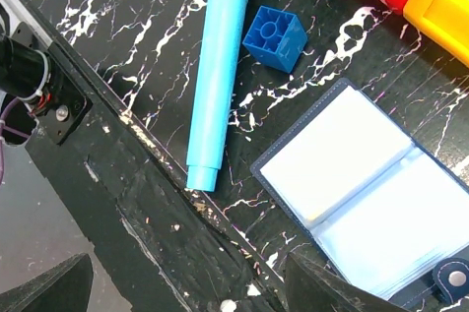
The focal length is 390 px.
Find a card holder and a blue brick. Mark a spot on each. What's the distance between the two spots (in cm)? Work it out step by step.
Card holder: at (394, 221), depth ≈ 27.1 cm
Blue brick: at (276, 37), depth ≈ 29.7 cm
Gap in the image plane ≈ 16.2 cm
Depth gap = 29.7 - 27.1 = 2.6 cm
Straight-line distance = √(gap in the image plane² + depth gap²) = √(16.2² + 2.6²) = 16.4 cm
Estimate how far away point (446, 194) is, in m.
0.258
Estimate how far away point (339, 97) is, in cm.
29.5
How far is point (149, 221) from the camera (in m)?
0.395
